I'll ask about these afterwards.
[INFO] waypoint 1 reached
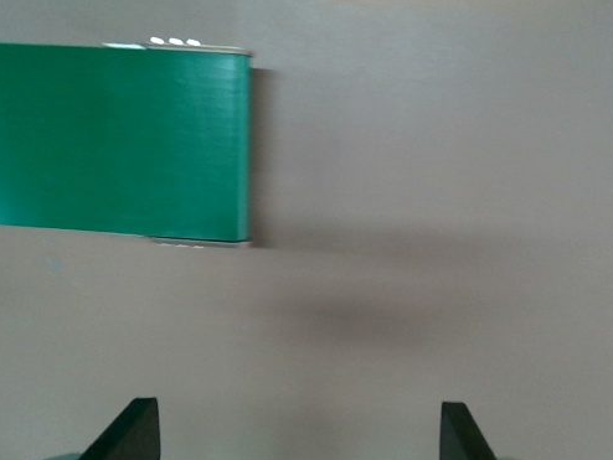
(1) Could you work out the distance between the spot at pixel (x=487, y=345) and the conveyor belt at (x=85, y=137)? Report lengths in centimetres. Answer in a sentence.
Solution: That's roughly 42 centimeters.
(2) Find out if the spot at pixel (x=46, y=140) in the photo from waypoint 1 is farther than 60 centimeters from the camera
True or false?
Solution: False
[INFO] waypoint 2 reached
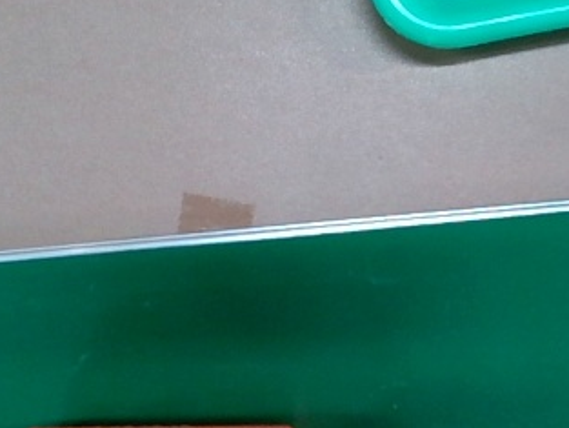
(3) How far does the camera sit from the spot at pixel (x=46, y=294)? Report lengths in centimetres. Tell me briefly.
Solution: Close to 22 centimeters.
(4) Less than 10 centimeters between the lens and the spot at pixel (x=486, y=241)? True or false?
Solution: False
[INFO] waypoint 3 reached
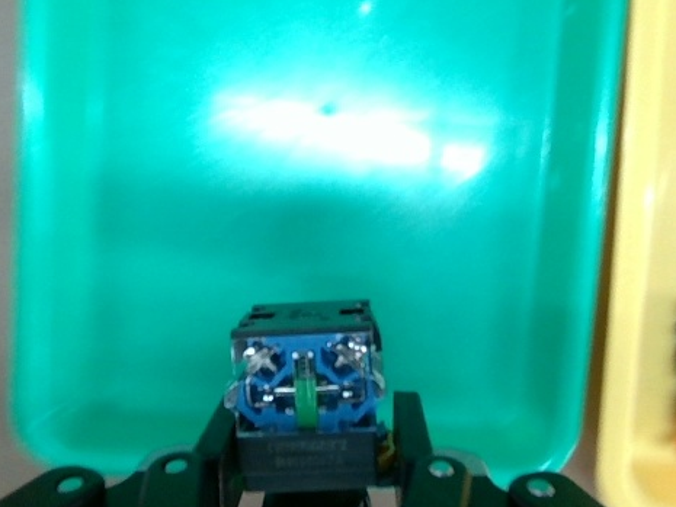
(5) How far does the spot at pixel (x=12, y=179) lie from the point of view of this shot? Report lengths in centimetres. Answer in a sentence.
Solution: It's 26 centimeters away.
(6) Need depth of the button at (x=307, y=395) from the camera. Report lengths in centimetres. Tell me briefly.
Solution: Looks like 13 centimeters.
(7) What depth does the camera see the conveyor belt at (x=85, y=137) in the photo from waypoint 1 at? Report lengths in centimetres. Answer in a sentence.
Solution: That's 40 centimeters.
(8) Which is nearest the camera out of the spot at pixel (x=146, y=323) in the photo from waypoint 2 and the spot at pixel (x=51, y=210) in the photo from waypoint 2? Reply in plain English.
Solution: The spot at pixel (x=146, y=323) in the photo from waypoint 2, it seems.
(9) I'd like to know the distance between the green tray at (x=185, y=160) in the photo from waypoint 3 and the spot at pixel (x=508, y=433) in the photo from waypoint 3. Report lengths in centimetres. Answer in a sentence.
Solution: My estimate is 20 centimeters.
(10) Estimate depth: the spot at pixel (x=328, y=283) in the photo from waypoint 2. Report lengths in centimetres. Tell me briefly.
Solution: Estimated at 22 centimeters.
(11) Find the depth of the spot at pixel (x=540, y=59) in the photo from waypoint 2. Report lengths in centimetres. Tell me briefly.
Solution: 27 centimeters.
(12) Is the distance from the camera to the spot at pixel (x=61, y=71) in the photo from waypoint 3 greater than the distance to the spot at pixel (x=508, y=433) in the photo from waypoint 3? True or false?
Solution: False
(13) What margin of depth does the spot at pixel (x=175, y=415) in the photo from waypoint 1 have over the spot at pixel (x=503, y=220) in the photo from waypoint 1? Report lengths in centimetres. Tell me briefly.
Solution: Looks like 9 centimeters.
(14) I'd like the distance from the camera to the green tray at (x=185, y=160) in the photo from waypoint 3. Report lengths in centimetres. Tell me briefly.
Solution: About 26 centimeters from the camera.
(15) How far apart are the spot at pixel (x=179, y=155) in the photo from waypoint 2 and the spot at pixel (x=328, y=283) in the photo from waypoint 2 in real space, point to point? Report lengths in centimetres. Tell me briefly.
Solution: Looks like 10 centimeters.
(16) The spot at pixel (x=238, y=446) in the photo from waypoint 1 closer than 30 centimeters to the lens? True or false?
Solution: False
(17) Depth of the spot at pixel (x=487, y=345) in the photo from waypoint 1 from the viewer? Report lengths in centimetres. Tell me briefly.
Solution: Close to 48 centimeters.
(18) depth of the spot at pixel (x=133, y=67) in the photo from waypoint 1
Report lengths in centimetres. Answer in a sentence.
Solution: The depth is 38 centimeters.
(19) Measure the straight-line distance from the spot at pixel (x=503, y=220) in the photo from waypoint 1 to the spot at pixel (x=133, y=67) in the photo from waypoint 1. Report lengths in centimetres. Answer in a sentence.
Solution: They're about 35 centimeters apart.
